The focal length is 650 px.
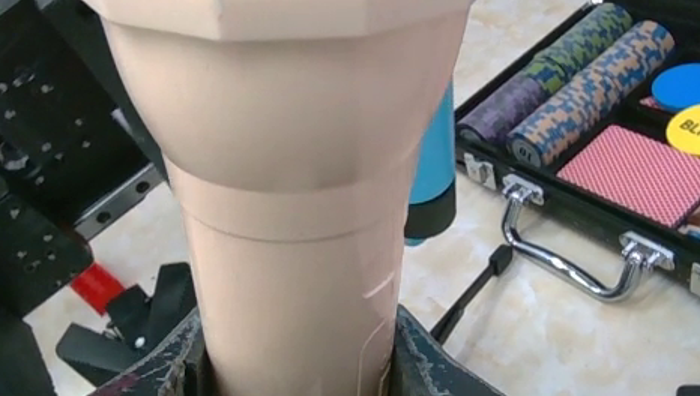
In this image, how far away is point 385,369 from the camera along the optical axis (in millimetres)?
113

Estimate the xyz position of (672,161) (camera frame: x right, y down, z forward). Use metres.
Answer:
(0.217, -0.024, 0.447)

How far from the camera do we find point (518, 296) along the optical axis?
17.16 inches

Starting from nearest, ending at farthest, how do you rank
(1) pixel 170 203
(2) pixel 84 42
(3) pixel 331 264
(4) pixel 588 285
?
(3) pixel 331 264 → (2) pixel 84 42 → (4) pixel 588 285 → (1) pixel 170 203

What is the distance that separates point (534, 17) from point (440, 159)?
19.51 inches

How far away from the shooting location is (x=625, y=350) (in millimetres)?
387

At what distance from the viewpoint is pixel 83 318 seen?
557 mm

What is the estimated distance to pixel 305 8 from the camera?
63mm

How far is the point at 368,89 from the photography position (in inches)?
2.84

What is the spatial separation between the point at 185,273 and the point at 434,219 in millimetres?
91

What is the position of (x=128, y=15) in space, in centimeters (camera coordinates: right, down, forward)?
(-2.3, -1.9, 6.7)

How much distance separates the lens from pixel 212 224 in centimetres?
8.6

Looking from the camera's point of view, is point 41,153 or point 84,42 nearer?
point 84,42

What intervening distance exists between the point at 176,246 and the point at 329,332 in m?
0.515

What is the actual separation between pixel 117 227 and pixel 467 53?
0.387m

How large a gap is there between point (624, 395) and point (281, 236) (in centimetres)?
34.5

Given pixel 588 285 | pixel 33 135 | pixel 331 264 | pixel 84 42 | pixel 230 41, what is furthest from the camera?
pixel 588 285

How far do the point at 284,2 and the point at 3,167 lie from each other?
20.4 cm

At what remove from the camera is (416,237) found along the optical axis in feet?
0.806

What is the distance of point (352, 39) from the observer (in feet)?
0.219

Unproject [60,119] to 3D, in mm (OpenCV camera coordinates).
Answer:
(-99, -27, 218)

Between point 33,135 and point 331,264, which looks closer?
point 331,264

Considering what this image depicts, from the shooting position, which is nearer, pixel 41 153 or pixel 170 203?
pixel 41 153
